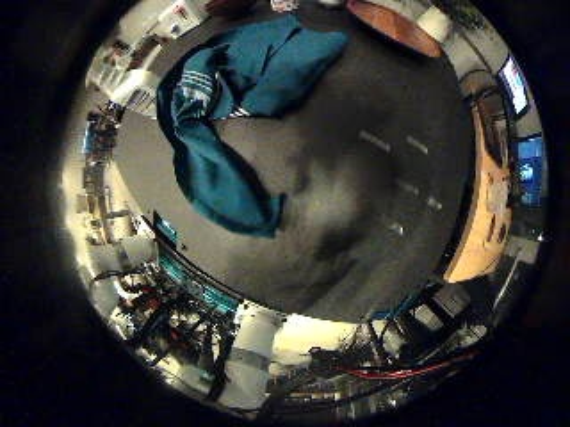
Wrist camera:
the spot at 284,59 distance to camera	16.3 centimetres
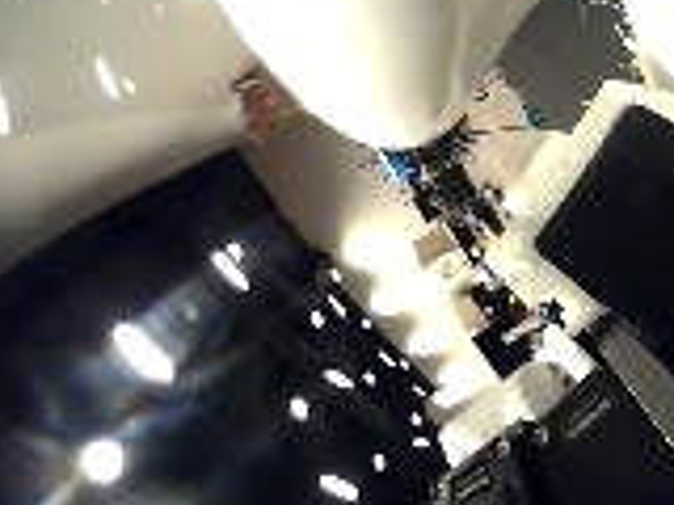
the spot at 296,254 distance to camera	601.9 centimetres
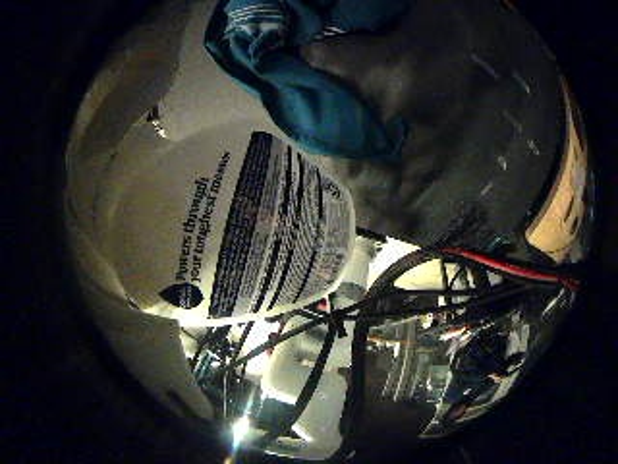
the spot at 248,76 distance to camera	13.3 centimetres
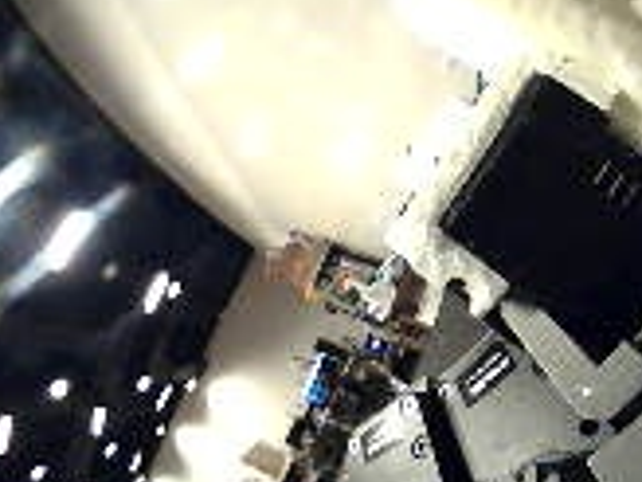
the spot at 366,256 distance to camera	251.0 centimetres
